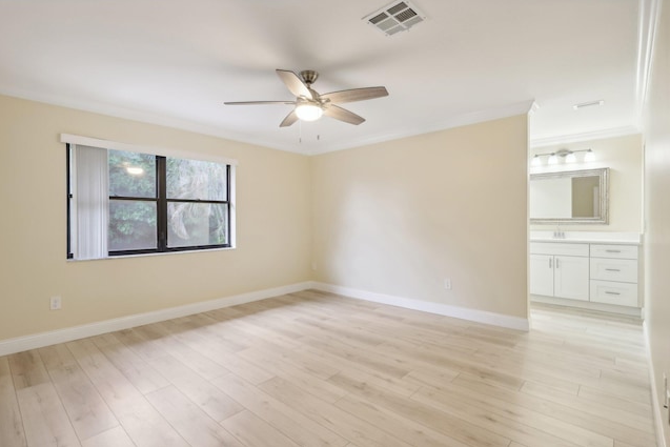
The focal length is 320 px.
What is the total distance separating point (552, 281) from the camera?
4404 millimetres

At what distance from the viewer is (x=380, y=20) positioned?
1987 mm

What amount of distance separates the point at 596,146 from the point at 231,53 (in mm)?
4973

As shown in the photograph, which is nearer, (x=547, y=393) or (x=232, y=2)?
(x=232, y=2)

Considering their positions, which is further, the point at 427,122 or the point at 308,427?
the point at 427,122

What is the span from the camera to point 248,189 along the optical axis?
474 cm

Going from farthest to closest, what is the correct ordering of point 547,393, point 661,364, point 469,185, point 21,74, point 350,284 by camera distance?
point 350,284, point 469,185, point 21,74, point 547,393, point 661,364

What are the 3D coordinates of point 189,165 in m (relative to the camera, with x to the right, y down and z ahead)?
(-1.95, -0.78, 4.24)

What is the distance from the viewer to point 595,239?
440 centimetres

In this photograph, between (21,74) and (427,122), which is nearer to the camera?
(21,74)

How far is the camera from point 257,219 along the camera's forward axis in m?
4.85

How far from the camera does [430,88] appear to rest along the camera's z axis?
304 centimetres

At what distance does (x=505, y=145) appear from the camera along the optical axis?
11.7 feet

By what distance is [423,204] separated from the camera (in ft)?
13.9

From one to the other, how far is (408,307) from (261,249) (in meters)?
2.35

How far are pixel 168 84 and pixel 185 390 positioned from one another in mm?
2605

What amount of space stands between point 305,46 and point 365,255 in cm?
321

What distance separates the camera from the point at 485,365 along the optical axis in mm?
2653

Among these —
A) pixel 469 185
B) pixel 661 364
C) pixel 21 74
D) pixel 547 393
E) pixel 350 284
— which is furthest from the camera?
pixel 350 284

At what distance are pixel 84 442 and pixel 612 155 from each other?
20.5ft

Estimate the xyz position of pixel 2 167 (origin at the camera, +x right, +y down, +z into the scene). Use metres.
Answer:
(-3.04, -0.51, 2.88)

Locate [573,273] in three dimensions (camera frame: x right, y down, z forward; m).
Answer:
(3.21, 0.68, 4.25)

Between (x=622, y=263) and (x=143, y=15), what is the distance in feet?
18.0
